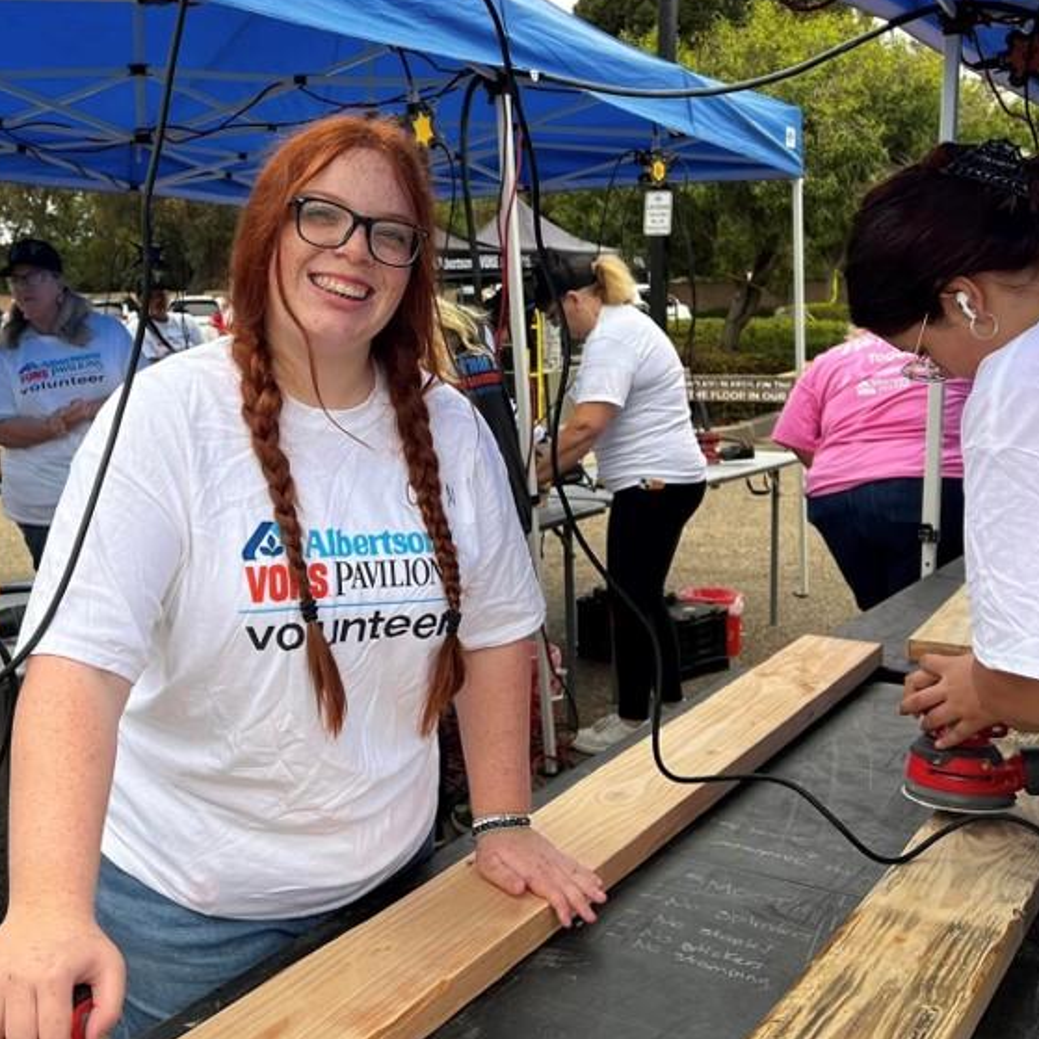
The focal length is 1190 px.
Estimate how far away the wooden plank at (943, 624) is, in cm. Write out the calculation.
Endpoints: (960, 586), (959, 656)
True size ~ 14.1 cm
Size in the image = sqrt((960 - 959)**2 + (656 - 586)**2) = 70 px
Distance = focal length * true size / size in the image = 1190 * 14.1 / 70 = 239.7 cm
